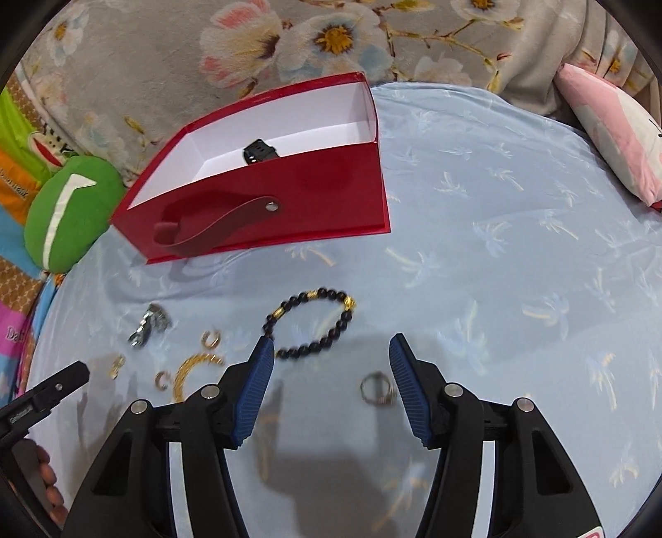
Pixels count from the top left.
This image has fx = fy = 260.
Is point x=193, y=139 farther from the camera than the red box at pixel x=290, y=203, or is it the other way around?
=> point x=193, y=139
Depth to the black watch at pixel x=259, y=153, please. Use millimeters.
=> 285mm
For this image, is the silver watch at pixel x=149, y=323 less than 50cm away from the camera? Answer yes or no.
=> yes
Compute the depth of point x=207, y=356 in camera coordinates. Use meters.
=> 0.188m
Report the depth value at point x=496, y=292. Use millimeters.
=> 170mm
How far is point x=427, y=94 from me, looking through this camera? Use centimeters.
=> 35.5cm
